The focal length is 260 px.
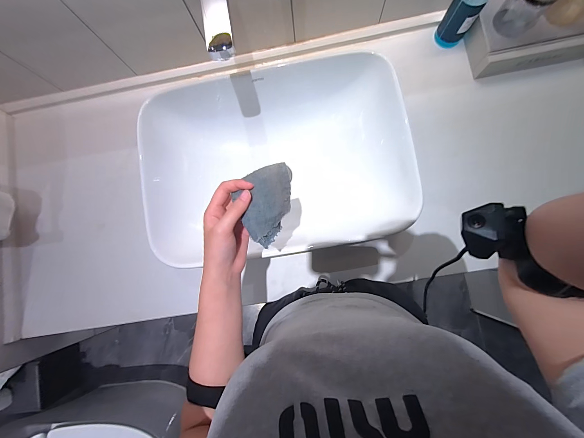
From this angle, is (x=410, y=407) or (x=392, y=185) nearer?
(x=410, y=407)

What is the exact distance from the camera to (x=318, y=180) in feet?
2.100

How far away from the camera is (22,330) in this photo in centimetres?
65.5

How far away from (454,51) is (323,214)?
0.515m

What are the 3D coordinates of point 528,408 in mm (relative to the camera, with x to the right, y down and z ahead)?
(140, 112, 157)

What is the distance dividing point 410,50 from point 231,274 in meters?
0.690

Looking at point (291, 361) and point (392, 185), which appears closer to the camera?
point (291, 361)

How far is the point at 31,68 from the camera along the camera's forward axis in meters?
0.604

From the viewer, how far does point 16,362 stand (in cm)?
68.0

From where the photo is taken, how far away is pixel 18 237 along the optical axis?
68.0 centimetres

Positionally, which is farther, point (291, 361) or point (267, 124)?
point (267, 124)

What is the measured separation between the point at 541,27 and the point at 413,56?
0.833 feet

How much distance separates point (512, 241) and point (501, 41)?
0.623 m

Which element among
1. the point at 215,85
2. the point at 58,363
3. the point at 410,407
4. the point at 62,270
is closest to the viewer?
the point at 410,407

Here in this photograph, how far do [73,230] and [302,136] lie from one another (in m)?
0.626

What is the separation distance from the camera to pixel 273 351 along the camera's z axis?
22.1 centimetres

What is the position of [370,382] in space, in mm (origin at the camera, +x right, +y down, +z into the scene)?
(53, 112, 181)

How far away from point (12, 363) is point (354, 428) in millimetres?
939

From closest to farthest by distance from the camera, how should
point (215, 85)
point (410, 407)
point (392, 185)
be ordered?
point (410, 407) → point (392, 185) → point (215, 85)

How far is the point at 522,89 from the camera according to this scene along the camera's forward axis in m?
0.583

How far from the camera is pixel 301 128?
2.065 feet

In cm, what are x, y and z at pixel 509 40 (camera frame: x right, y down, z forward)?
(48.2, -39.7, 58.7)

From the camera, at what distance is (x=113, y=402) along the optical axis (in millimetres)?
1341
